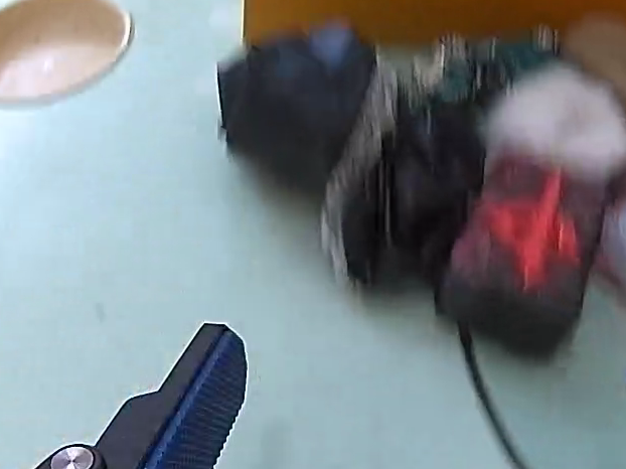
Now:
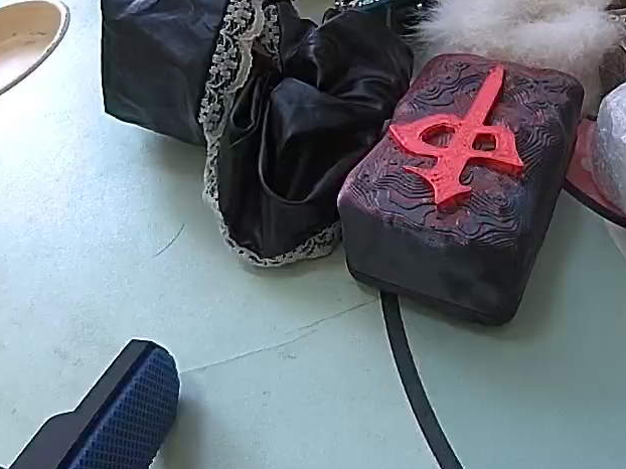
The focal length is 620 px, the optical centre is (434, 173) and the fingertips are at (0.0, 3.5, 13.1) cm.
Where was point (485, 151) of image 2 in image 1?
[555, 240]
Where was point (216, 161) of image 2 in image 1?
[342, 214]
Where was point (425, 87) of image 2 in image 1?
[504, 178]
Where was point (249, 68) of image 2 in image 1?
[378, 145]
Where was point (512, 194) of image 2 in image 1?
[573, 274]
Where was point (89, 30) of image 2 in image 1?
[156, 45]
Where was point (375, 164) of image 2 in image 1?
[480, 241]
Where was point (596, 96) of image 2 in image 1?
[613, 197]
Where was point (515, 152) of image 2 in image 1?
[574, 243]
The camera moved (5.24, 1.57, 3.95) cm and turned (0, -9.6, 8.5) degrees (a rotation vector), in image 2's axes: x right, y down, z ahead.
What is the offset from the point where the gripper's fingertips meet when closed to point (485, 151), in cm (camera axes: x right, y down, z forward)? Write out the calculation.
In image 1: (555, 240)
Lens distortion: small
Corrected for the turn = (555, 240) rotated by (0, 9.6, -8.5) degrees = (676, 216)
Shift in x = 676 - 485 = 191 px
Pixels from centre = 676 - 434 = 242 px
Depth = (focal length · move right - pixels from centre · move ahead) / shift = (620 · 5.24 - 242 · 3.95) / 191 = (3248.8 - 955.9) / 191 = 2292.9 / 191 = 12.0 cm
Right of the camera = (x - centre x) · depth / focal length = (485 - 434) · 12.0 / 620 = 1.0 cm
Down from the camera = (y - centre y) · depth / focal length = (151 - 173) · 12.0 / 620 = -0.4 cm
Offset = (right, down, depth) - fingertips = (1.0, -0.4, 12.0) - (0.0, 3.5, 13.1) = (1.0, -3.9, -1.1) cm
Between the fingers? no
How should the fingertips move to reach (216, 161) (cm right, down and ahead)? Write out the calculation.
In image 1: (342, 214)
Lens distortion: small
Corrected for the turn = (342, 214) rotated by (0, 9.6, -8.5) degrees = (453, 219)
Shift in x = 453 - 216 = 237 px
Pixels from centre = 453 - 434 = 19 px
Depth = (focal length · move right - pixels from centre · move ahead) / shift = (620 · 5.24 - 19 · 3.95) / 237 = (3248.8 - 75.05) / 237 = 3173.75 / 237 = 13.4 cm
Right of the camera ≈ -4.9 cm
Down from the camera ≈ -0.3 cm
Offset = (right, down, depth) - fingertips = (-4.9, -0.3, 13.4) - (0.0, 3.5, 13.1) = (-4.9, -3.8, 0.3) cm
Between the fingers? no
